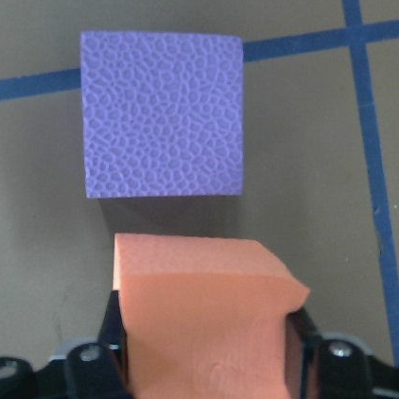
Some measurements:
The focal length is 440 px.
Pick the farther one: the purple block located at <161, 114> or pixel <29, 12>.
pixel <29, 12>
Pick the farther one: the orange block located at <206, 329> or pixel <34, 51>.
pixel <34, 51>
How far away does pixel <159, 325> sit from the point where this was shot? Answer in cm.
roughly 12.4 cm
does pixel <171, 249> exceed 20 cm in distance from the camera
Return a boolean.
false
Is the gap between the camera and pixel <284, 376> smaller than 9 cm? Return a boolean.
false
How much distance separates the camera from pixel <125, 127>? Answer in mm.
roughly 159 mm
